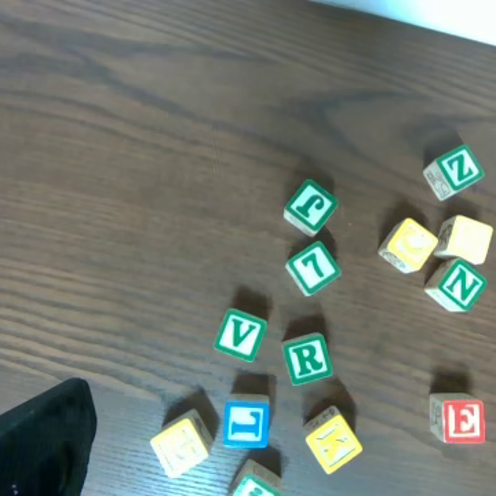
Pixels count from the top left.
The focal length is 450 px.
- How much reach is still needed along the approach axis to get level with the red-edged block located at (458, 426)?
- 16.0 cm
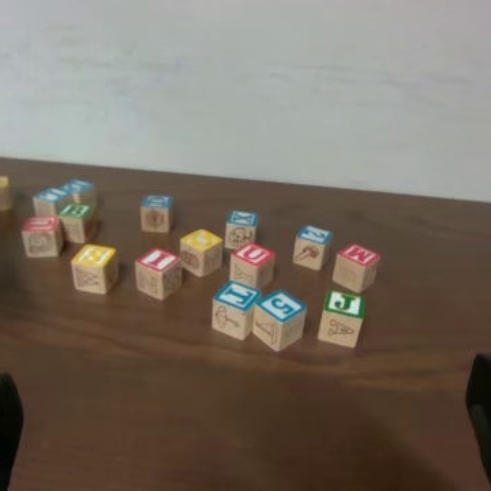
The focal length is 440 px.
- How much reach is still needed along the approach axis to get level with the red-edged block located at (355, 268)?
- 28.6 cm
